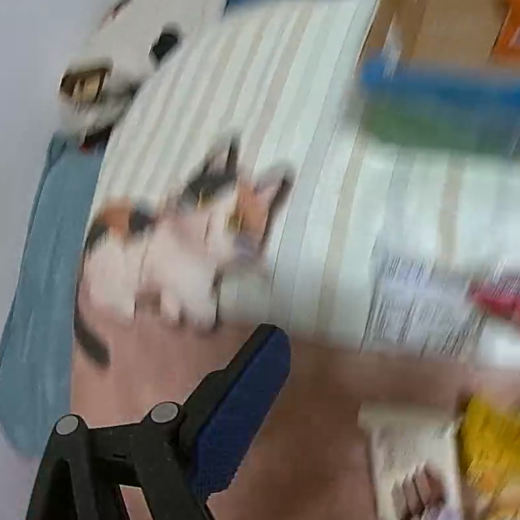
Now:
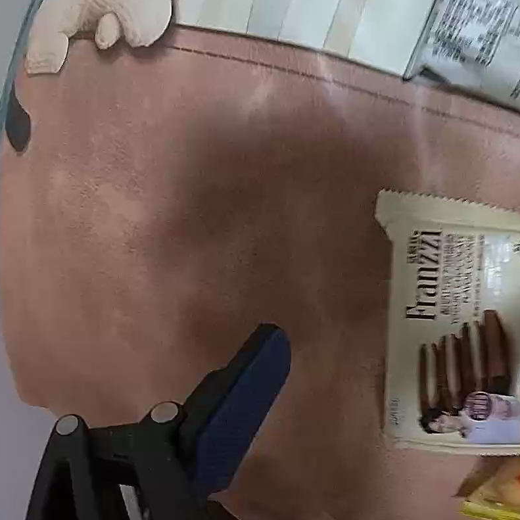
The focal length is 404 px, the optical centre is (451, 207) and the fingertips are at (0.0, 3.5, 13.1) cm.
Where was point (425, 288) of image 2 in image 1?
[391, 455]
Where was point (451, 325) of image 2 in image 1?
[408, 472]
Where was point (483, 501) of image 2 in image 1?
out of view
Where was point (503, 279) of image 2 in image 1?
[432, 447]
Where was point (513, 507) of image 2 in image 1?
out of view
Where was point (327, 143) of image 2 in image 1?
[325, 385]
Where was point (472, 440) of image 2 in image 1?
out of view
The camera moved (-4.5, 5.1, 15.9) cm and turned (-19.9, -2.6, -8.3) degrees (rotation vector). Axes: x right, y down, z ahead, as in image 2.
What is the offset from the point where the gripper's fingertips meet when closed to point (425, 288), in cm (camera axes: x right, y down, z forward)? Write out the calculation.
Same point in image 1: (391, 455)
Lens distortion: too large to triangulate
Depth ≈ 17.6 cm
Right of the camera = (x - centre x) × depth / focal length = (425 - 451) × 17.6 / 404 = -1.1 cm
Down from the camera = (y - centre y) × depth / focal length = (288 - 207) × 17.6 / 404 = 3.5 cm
Offset = (right, down, depth) - fingertips = (-1.1, 3.5, 17.6) - (0.0, 3.5, 13.1) = (-1.1, 0.0, 4.5) cm
Would closing now pinch that exact spot? no
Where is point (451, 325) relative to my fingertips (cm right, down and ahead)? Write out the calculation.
Same point in image 1: (408, 472)
Lens distortion: too large to triangulate
Depth ≈ 17.5 cm
Right of the camera = (x - centre x) × depth / focal length = (451 - 451) × 17.5 / 404 = 0.0 cm
Down from the camera = (y - centre y) × depth / focal length = (325 - 207) × 17.5 / 404 = 5.1 cm
Offset = (right, down, depth) - fingertips = (0.0, 5.1, 17.5) - (0.0, 3.5, 13.1) = (0.0, 1.6, 4.4) cm
Would closing now pinch that exact spot? no
